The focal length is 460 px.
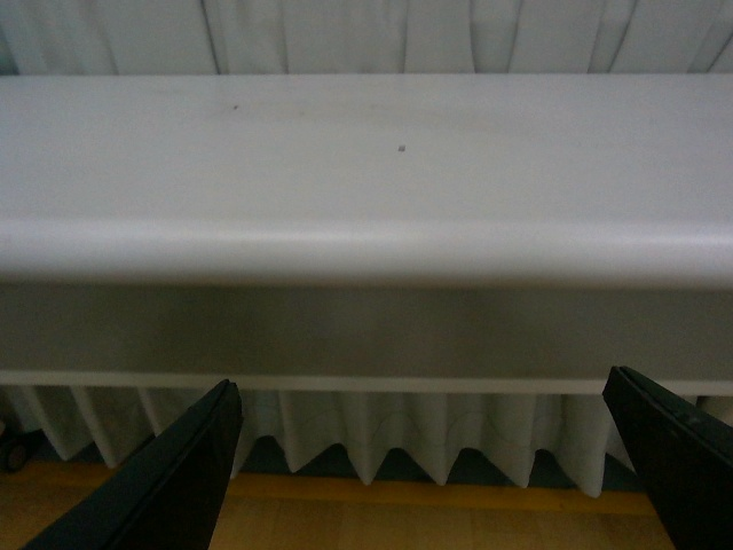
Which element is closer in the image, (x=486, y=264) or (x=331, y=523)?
(x=486, y=264)

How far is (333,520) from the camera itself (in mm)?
797

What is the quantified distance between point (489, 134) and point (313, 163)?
17.5 centimetres

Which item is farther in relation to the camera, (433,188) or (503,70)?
(503,70)

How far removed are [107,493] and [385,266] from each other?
0.636ft

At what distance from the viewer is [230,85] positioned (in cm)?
52.2

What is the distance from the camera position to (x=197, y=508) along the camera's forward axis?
0.079 metres

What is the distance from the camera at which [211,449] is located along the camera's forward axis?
0.274 ft

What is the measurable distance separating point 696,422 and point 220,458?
0.086m

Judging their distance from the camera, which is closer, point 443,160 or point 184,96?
point 443,160

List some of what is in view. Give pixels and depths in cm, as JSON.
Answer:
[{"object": "wooden floor", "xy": [345, 521], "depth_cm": 79.6}]

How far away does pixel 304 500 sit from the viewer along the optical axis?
81.8 cm

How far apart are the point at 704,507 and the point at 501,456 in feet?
2.712

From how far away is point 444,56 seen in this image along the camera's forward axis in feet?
1.719

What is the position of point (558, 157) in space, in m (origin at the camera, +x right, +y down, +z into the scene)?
(0.155, -0.100, 0.368)

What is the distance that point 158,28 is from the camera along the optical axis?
20.52 inches

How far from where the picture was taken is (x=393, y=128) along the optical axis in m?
0.448

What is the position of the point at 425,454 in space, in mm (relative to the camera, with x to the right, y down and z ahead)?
(106, 315, 825)
